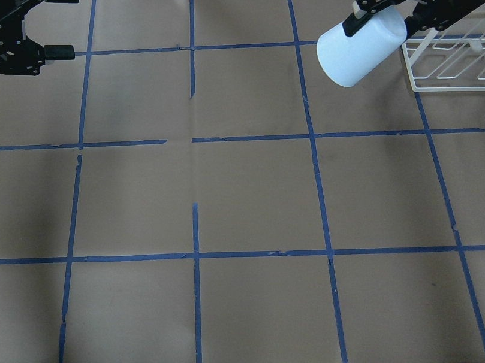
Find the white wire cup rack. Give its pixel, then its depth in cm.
(451, 65), 90.9 cm
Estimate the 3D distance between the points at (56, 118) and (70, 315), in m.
0.411
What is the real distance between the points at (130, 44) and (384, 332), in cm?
78.4
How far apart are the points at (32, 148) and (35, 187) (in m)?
0.089
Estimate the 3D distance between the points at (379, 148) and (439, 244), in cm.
20.7
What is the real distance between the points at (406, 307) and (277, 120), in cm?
42.1
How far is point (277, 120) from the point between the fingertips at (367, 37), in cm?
39.6
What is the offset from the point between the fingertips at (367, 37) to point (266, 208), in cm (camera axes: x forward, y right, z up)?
30.8, -6.2, -25.1
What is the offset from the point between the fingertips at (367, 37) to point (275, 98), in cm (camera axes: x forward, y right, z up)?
40.5, -2.3, -2.7
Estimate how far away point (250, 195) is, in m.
0.827
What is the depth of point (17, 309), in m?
0.764
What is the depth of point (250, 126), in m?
0.890
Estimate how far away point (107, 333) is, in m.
0.739
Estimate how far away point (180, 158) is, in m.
0.868
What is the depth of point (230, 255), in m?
0.780
